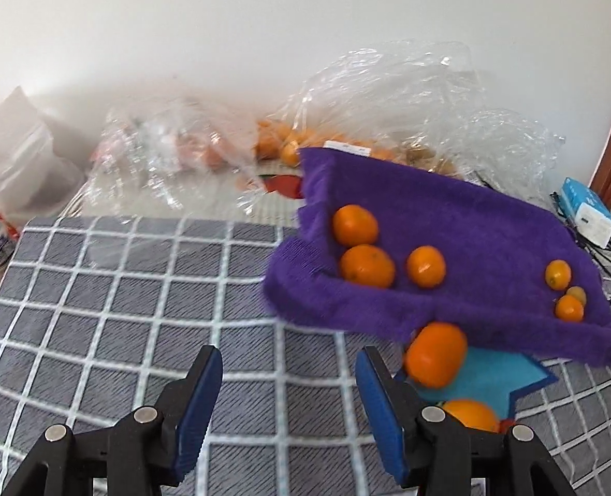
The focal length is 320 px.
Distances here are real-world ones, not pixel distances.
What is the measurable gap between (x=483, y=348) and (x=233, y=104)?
43.4 cm

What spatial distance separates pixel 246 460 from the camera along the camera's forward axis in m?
0.138

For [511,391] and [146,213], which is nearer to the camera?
[511,391]

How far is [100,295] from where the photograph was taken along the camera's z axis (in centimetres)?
20.3

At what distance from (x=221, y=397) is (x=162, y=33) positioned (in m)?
0.465

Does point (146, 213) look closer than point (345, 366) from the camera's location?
No

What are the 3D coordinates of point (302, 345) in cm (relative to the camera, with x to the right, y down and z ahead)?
(-0.2, 6.4, 20.3)

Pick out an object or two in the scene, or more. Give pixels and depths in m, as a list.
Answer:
- towel (475, 234): 0.327 m

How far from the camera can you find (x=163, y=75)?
38.9 centimetres

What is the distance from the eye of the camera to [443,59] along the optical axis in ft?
0.977

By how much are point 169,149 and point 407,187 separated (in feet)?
0.860

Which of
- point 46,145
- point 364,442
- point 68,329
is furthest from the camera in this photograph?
point 46,145

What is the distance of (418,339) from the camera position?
18.1 cm

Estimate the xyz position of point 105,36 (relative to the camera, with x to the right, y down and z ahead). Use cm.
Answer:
(-29.2, -33.0, 33.1)

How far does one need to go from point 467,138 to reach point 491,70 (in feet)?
0.481

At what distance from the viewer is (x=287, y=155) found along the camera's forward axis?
38.7cm

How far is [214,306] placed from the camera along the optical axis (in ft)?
0.704

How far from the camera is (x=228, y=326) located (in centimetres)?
20.3
